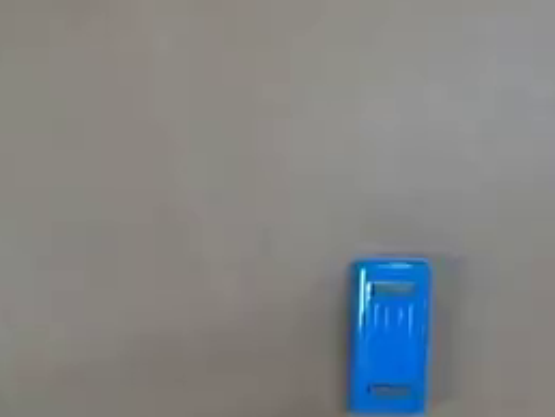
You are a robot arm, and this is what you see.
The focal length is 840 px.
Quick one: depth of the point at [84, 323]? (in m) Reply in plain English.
The camera sees the point at [84, 323] at a depth of 0.629 m.

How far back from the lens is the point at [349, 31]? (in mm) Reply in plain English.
The camera sees the point at [349, 31] at a depth of 606 mm.

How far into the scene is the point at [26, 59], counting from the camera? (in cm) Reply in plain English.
The point at [26, 59] appears at a camera distance of 63.3 cm.

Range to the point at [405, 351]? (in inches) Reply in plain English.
In camera coordinates, the point at [405, 351] has a depth of 22.4 in.

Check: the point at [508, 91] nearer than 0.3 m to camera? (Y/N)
N

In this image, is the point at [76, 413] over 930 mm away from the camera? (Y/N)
N

